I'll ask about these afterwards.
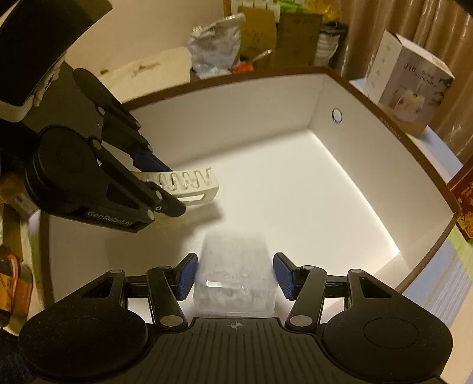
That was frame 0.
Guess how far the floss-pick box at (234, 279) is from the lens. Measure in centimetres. Somewhere near 11.9 cm.
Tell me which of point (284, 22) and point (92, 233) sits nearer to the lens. Point (92, 233) is in front.
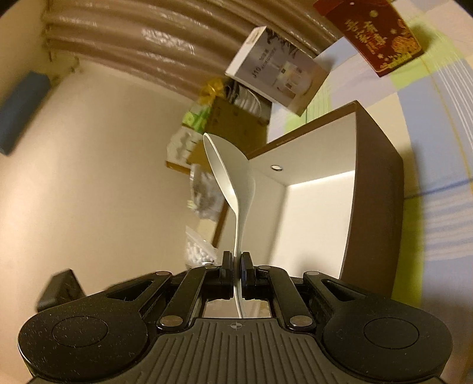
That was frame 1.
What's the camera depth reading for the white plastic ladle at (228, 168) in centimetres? Maybe 12.7 cm.
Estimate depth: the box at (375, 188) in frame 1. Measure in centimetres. The box at (375, 188) in frame 1 sits about 17.4 cm away.
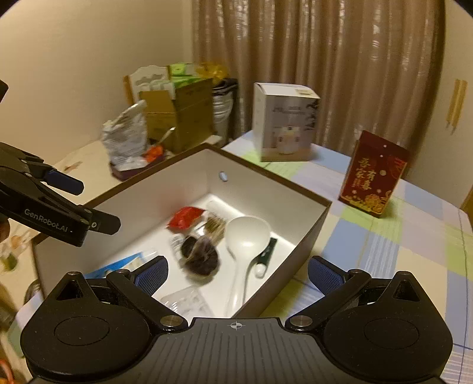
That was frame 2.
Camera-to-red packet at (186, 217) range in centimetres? About 37.9 cm from the camera.
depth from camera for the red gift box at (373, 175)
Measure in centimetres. Around 37.2 cm.
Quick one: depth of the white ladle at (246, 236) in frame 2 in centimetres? It's about 36.0 cm away.
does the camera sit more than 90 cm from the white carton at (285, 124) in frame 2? No.
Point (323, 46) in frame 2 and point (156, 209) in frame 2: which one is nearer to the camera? Point (156, 209) in frame 2 is the nearer one.
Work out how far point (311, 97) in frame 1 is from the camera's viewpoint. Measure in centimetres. 43.2 cm, roughly.
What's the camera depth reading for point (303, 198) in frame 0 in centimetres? Approximately 26.4 cm.
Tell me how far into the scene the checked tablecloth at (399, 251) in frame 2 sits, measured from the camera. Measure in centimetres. I'd estimate 34.7 cm.
